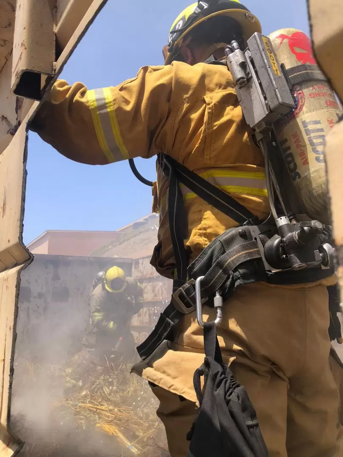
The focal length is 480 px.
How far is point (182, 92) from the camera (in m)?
1.334
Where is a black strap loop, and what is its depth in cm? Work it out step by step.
Pixel: (208, 192)
Edge pixels: (160, 158), (254, 224)
Apparent size = √((254 - 160)² + (224 - 158)²) = 115 px
Actual size ≈ 31.9 cm
Distance = focal length × actual size / apparent size = 480 × 31.9 / 115 = 133.1 cm
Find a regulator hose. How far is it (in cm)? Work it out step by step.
Pixel: (139, 174)
Edge pixels: (128, 159), (150, 187)
Apparent size = √((150 - 128)² + (187 - 159)²) = 36 px
Actual size ≈ 12.4 cm
Distance = focal length × actual size / apparent size = 480 × 12.4 / 36 = 165.3 cm
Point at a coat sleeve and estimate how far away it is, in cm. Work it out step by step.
Pixel: (108, 119)
Edge pixels: (31, 130), (169, 106)
Apparent size = √((169 - 31)² + (130 - 106)²) = 140 px
Actual size ≈ 37.9 cm
Distance = focal length × actual size / apparent size = 480 × 37.9 / 140 = 129.9 cm
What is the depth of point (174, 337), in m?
1.388
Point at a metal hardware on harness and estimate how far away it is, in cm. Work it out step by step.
Pixel: (200, 305)
Edge pixels: (196, 279), (217, 326)
Apparent size = √((217 - 196)² + (326 - 279)²) = 51 px
Actual size ≈ 13.3 cm
Distance = focal length × actual size / apparent size = 480 × 13.3 / 51 = 125.2 cm
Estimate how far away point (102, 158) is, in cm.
135.8
